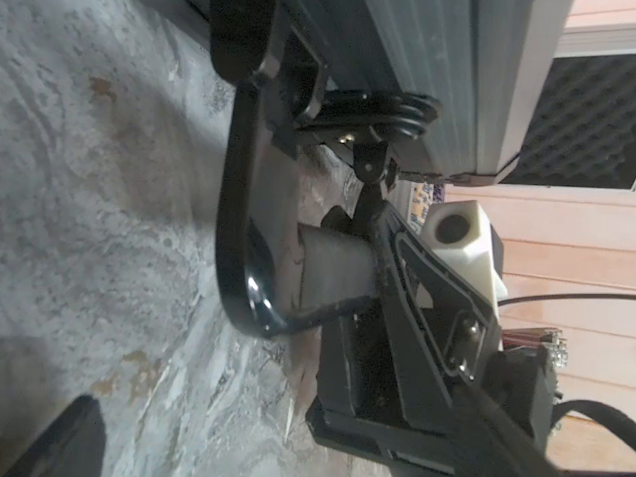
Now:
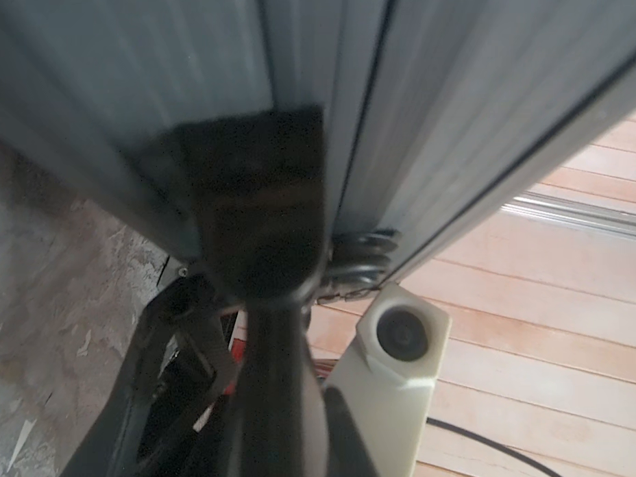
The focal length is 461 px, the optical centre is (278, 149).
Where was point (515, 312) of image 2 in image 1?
out of view
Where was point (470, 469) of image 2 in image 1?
out of view
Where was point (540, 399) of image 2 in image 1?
out of view
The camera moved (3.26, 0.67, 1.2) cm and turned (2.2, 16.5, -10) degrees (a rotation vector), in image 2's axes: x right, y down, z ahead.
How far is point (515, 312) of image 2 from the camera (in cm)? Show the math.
In image 1: out of view, so can't triangulate
Depth by eye: about 82.3 cm
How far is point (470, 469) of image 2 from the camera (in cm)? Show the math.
In image 1: out of view, so can't triangulate
Depth by eye: about 71.1 cm
